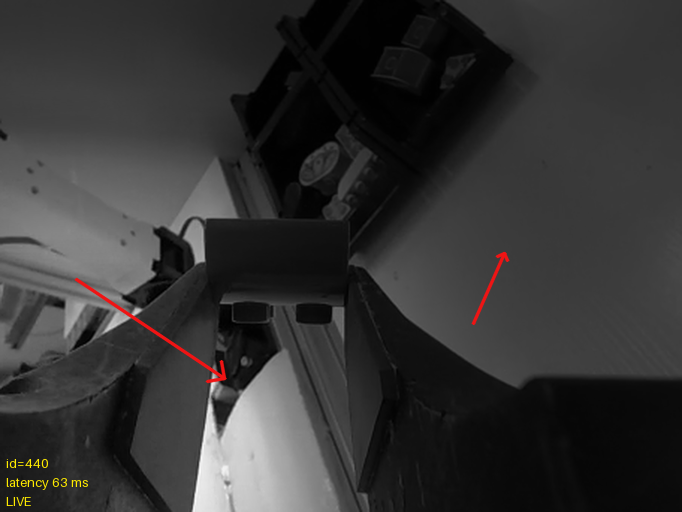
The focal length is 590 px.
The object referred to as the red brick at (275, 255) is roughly thirty-one millimetres long.
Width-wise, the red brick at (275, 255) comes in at twenty millimetres.
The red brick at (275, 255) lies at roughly one hundred twenty-eight millimetres from the camera.
